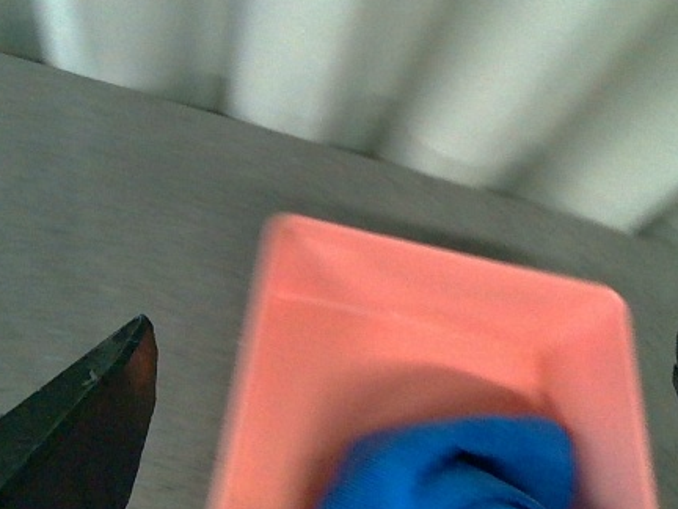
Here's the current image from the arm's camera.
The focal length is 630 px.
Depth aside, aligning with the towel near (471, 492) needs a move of 5.7 cm to the right and 24.7 cm down.
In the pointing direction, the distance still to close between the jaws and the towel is 14.3 cm.
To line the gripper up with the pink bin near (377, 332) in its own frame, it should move 0.8 cm to the right and 25.4 cm down.
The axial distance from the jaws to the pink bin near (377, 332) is 28.2 cm.
